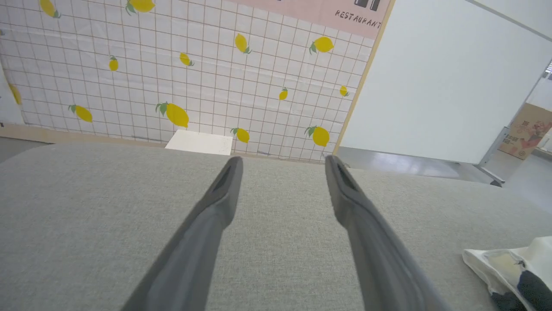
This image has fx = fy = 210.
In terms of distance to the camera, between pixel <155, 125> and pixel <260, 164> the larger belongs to pixel <155, 125>.
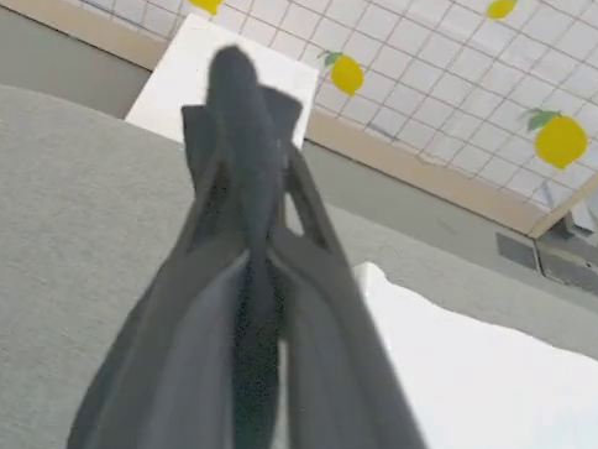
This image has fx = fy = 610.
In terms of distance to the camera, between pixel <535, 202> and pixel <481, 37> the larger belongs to pixel <535, 202>.
